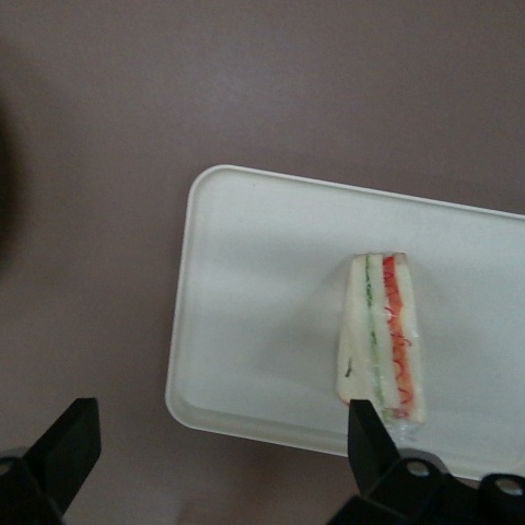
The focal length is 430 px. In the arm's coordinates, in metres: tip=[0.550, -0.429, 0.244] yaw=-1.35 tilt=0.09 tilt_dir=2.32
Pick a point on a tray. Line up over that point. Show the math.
Tray: pixel (257, 294)
Where the gripper would land: (264, 269)
Gap right in the image ≈ -0.007 m
Gap up in the image ≈ -0.024 m
Image right, in the arm's axes = (cos(yaw), sin(yaw)) = (cos(-1.35), sin(-1.35)) = (0.219, -0.976)
Image up, in the arm's axes = (-sin(yaw), cos(yaw)) = (0.976, 0.219)
Move = gap right × image right + gap up × image up = -0.007 × (0.219, -0.976) + (-0.024) × (0.976, 0.219) = (-0.025, 0.002) m
New position = tip + move = (0.550, -0.429) + (-0.025, 0.002) = (0.525, -0.427) m
Length of the move = √((-0.025)² + 0.002²) = 0.025 m
Lined up to begin with (within 0.02 m)? 0.025 ≥ 0.02, so no
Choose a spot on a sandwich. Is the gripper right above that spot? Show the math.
Sandwich: pixel (384, 334)
Where the gripper would land: (264, 269)
Gap right in the image ≈ 0.099 m
Gap up in the image ≈ -0.039 m
Image right, in the arm's axes = (cos(yaw), sin(yaw)) = (cos(-1.35), sin(-1.35)) = (0.219, -0.976)
Image up, in the arm's axes = (-sin(yaw), cos(yaw)) = (0.976, 0.219)
Move = gap right × image right + gap up × image up = 0.099 × (0.219, -0.976) + (-0.039) × (0.976, 0.219) = (-0.016, -0.105) m
New position = tip + move = (0.550, -0.429) + (-0.016, -0.105) = (0.534, -0.534) m
Length of the move = √((-0.016)² + (-0.105)²) = 0.106 m
Lined up (within 0.02 m)? 0.106 ≥ 0.02, so no
